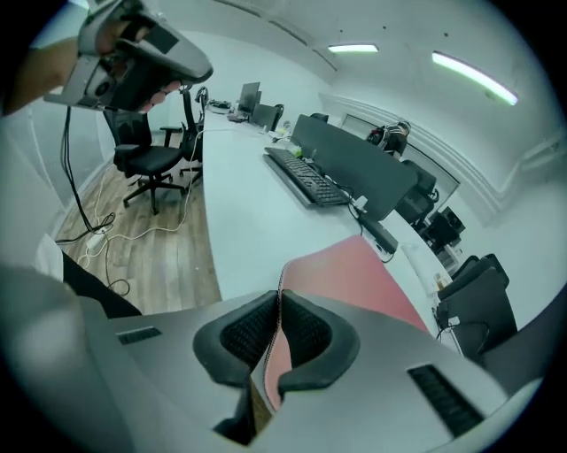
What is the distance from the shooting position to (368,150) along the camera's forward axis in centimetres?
46.3

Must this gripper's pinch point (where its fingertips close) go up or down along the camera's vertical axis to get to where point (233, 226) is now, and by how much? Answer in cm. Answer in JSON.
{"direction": "up", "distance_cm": 4.7}

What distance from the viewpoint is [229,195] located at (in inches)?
12.40

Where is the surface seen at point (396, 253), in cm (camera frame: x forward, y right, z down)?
(41.1, 43.4, 11.3)

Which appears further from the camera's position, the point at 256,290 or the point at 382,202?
the point at 382,202

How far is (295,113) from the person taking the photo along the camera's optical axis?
3395 mm

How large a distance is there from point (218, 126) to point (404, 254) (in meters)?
1.339

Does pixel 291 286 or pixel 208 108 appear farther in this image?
pixel 208 108

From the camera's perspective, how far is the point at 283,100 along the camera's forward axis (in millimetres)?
2982

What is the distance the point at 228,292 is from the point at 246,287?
0.028m

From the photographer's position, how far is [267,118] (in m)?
1.111

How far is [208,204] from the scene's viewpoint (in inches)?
10.62

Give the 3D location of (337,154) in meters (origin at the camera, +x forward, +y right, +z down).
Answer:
(0.596, 0.274, -0.346)

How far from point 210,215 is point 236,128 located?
1.000 m

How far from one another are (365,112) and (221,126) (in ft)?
12.527

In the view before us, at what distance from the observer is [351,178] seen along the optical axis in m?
0.557

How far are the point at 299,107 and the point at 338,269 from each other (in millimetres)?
4732

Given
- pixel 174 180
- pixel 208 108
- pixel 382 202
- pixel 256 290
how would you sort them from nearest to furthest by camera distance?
pixel 256 290 → pixel 382 202 → pixel 174 180 → pixel 208 108

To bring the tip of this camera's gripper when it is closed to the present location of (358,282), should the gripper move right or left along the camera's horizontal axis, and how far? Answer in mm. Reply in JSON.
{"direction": "right", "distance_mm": 165}

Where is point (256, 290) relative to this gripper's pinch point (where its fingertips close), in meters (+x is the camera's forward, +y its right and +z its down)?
(0.079, -0.031, 0.047)

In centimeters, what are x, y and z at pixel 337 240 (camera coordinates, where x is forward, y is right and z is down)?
(34.0, 14.9, 4.4)

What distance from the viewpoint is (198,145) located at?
1.081 m

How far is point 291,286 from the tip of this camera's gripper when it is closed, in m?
0.110

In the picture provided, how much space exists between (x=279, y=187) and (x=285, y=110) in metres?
4.242

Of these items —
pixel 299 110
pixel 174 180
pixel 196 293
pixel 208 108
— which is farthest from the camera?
pixel 299 110

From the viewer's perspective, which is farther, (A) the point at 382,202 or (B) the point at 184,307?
(B) the point at 184,307

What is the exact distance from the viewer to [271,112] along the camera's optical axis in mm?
1048
